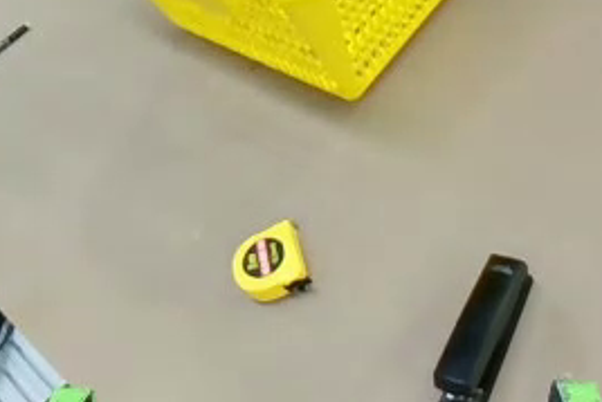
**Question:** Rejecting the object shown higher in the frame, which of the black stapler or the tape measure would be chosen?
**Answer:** The black stapler.

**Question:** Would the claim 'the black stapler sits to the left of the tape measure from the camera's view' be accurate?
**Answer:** No.

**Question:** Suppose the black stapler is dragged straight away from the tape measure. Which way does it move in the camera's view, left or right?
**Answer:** Right.

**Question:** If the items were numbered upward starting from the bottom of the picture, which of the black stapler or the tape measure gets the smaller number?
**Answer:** The black stapler.

